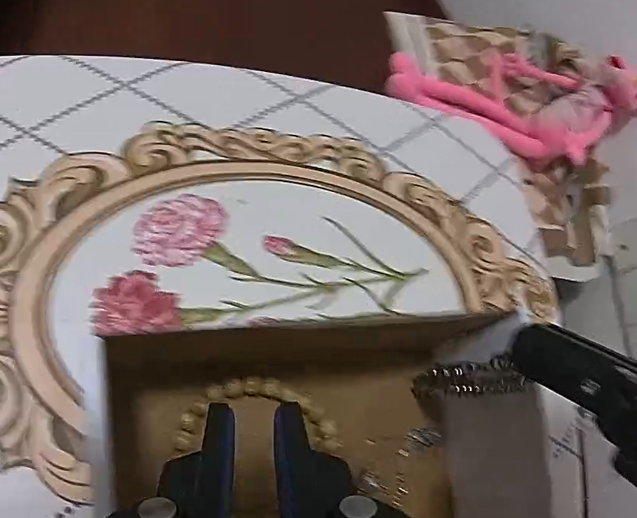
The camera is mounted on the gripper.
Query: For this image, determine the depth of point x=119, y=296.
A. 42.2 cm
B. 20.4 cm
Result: B. 20.4 cm
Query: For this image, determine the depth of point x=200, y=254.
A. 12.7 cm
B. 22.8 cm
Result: B. 22.8 cm
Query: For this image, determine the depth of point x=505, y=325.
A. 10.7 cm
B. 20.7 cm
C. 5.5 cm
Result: B. 20.7 cm
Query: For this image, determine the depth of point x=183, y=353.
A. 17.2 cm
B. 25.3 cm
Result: A. 17.2 cm
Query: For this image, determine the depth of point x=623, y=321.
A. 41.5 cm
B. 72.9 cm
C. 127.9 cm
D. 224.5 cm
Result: B. 72.9 cm
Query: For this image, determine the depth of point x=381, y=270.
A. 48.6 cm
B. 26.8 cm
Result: B. 26.8 cm
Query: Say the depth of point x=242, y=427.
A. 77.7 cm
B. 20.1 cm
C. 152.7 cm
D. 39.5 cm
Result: B. 20.1 cm
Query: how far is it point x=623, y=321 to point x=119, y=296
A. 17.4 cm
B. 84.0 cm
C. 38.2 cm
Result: B. 84.0 cm
